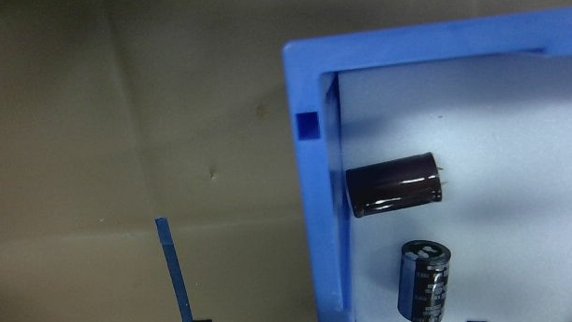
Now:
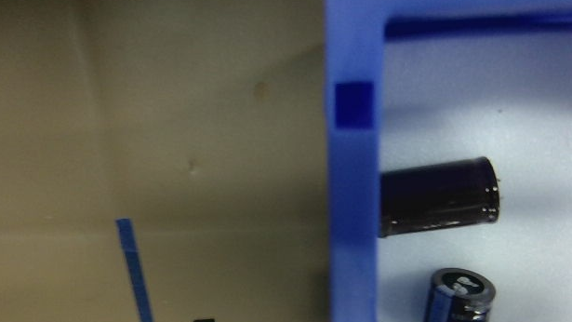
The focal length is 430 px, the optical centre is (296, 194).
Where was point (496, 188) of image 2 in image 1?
[436, 175]
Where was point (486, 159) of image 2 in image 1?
[431, 154]
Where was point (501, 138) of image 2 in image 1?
[445, 136]
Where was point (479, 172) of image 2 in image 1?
[424, 164]
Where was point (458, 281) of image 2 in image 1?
[422, 249]
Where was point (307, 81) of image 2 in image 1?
hidden
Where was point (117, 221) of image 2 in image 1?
[156, 220]
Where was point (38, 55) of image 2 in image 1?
[91, 96]
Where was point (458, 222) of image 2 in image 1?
[412, 203]
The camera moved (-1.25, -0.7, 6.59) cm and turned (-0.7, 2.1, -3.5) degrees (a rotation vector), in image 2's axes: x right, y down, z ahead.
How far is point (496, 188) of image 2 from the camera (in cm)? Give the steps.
Match in image 1: (436, 175)
Lens distortion: small
With the camera's turn undone = (436, 175) rotated by (0.7, -2.1, 3.5) degrees = (420, 178)
Shift in x = 420 - 496 = -76 px
Pixels from centre = 420 - 296 = 124 px
Depth = (focal length × move right - pixels from centre × move ahead) / shift = (430 × (-1.25) - 124 × 6.59) / (-76) = (-537.5 - 817.16) / (-76) = -1354.66 / (-76) = 17.8 cm
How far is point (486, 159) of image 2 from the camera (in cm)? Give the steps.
Match in image 1: (431, 154)
Lens distortion: small
With the camera's turn undone = (431, 154) rotated by (0.7, -2.1, 3.5) degrees = (416, 157)
Shift in x = 416 - 486 = -70 px
Pixels from centre = 416 - 296 = 120 px
Depth = (focal length × move right - pixels from centre × move ahead) / shift = (430 × (-1.25) - 120 × 6.59) / (-70) = (-537.5 - 790.8) / (-70) = -1328.3 / (-70) = 19.0 cm
